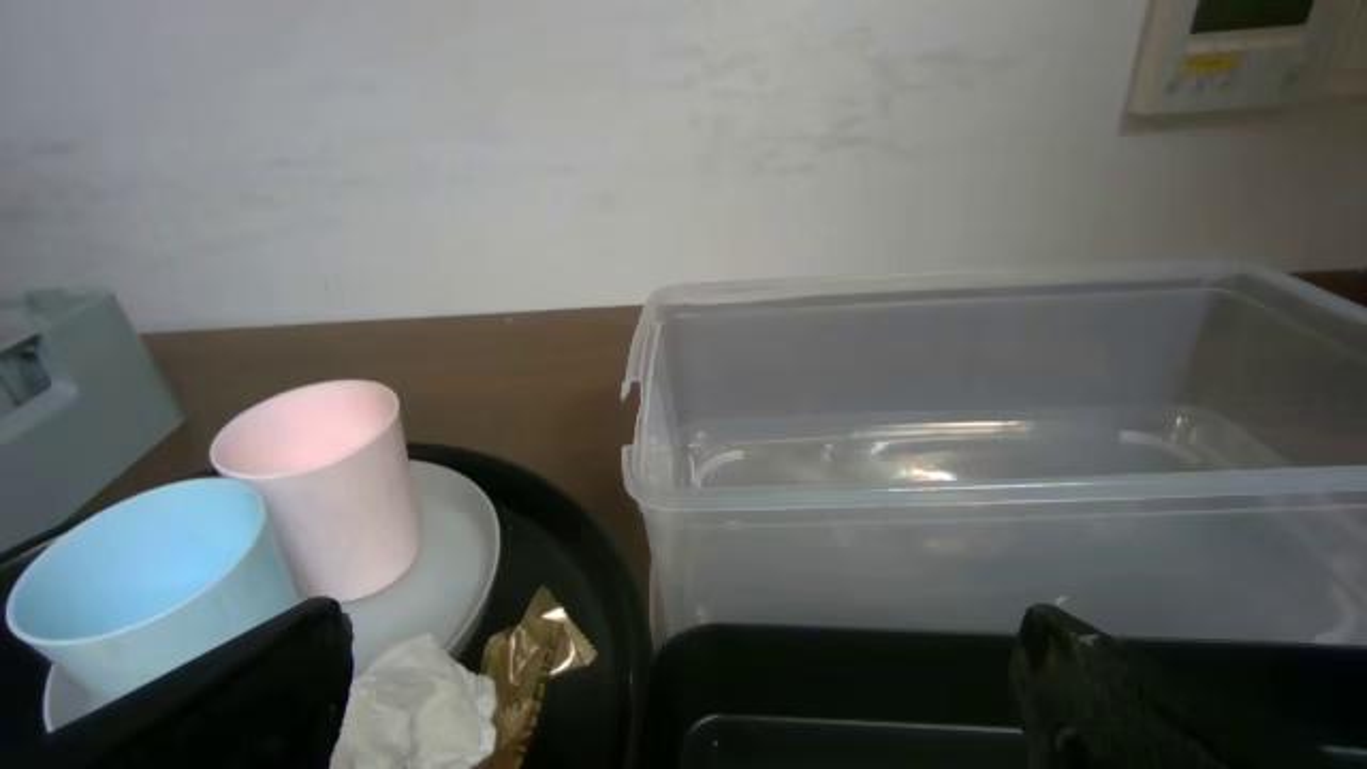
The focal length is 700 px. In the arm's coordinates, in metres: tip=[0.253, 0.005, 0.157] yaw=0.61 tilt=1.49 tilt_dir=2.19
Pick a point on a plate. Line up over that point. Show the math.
Plate: pixel (434, 601)
Going straight down, the gripper lands: below the image
Offset right in the image ≈ -0.126 m
Offset up in the image ≈ 0.162 m
Image right, in the arm's axes = (cos(yaw), sin(yaw)) = (cos(0.61), sin(0.61)) = (0.820, 0.573)
Image up, in the arm's axes = (-sin(yaw), cos(yaw)) = (-0.573, 0.820)
Move = offset right × image right + offset up × image up = -0.126 × (0.820, 0.573) + 0.162 × (-0.573, 0.820) = (-0.196, 0.061) m
Goal = tip + move = (0.253, 0.005) + (-0.196, 0.061) = (0.057, 0.066) m
Distance to move = √((-0.196)² + 0.061²) = 0.205 m
Lined up to begin with (within 0.02 m)? 0.205 ≥ 0.02, so no
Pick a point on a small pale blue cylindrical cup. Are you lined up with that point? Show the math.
Small pale blue cylindrical cup: pixel (159, 579)
Going straight down, the gripper lands: below the image
Offset right in the image ≈ -0.213 m
Offset up in the image ≈ 0.130 m
Image right, in the arm's axes = (cos(yaw), sin(yaw)) = (cos(0.61), sin(0.61)) = (0.820, 0.573)
Image up, in the arm's axes = (-sin(yaw), cos(yaw)) = (-0.573, 0.820)
Move = offset right × image right + offset up × image up = -0.213 × (0.820, 0.573) + 0.130 × (-0.573, 0.820) = (-0.249, -0.015) m
Goal = tip + move = (0.253, 0.005) + (-0.249, -0.015) = (0.004, -0.010) m
Distance to move = √((-0.249)² + (-0.015)²) = 0.249 m
Lined up (within 0.02 m)? 0.249 ≥ 0.02, so no
